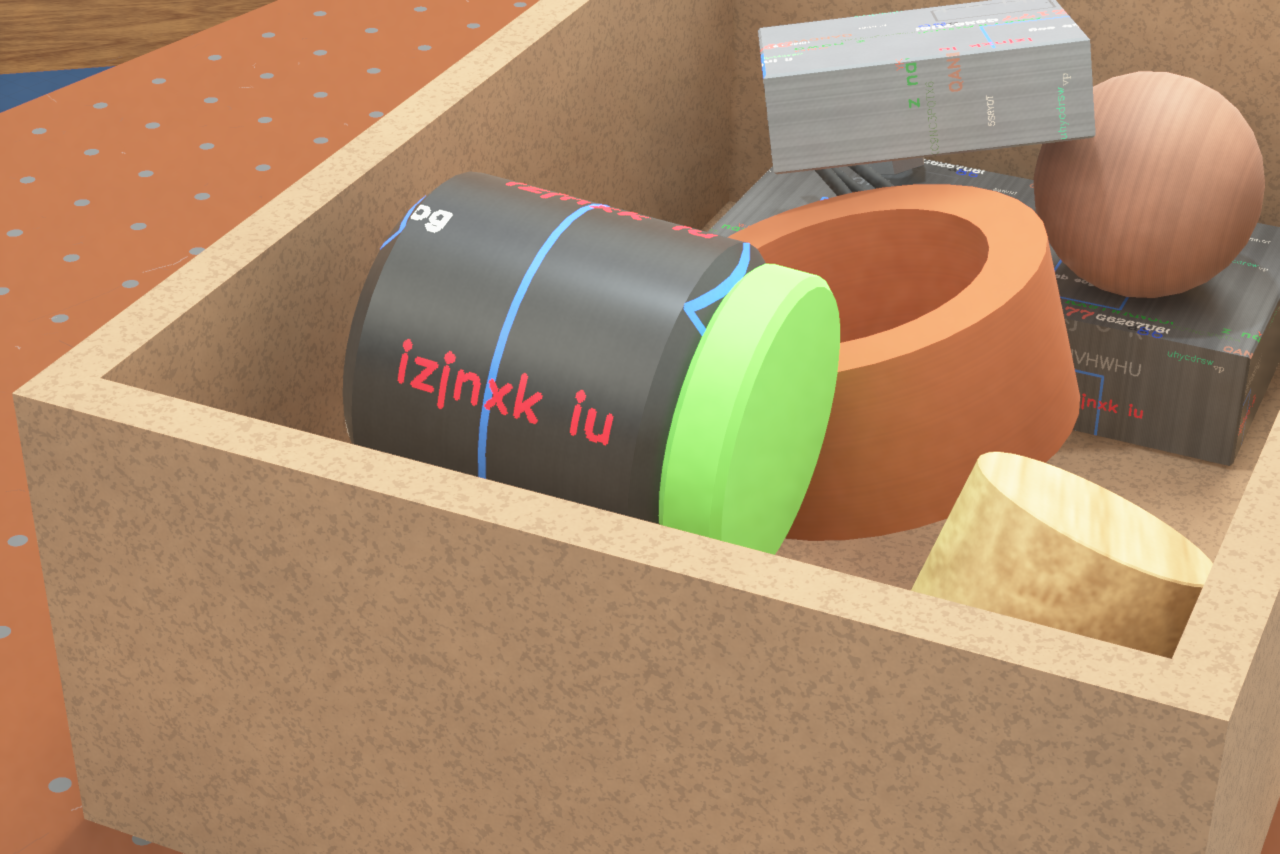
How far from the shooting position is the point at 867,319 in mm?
648

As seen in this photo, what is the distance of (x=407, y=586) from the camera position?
18.37 inches

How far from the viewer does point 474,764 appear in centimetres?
48.4

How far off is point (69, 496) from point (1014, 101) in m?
0.283

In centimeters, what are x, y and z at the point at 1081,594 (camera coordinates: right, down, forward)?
(9.1, 3.4, 47.0)

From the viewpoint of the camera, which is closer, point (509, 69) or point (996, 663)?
point (996, 663)

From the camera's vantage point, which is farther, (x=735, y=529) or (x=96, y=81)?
(x=96, y=81)

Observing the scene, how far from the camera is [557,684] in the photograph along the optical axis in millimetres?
462

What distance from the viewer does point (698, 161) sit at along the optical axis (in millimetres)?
792

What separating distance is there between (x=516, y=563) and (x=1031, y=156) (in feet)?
1.225

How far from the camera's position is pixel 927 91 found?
0.630m

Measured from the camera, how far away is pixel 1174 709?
0.400 metres

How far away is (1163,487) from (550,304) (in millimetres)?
246

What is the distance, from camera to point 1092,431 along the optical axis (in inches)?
27.23

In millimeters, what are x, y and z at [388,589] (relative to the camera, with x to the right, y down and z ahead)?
(-52, 33, 469)

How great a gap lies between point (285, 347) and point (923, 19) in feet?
0.755

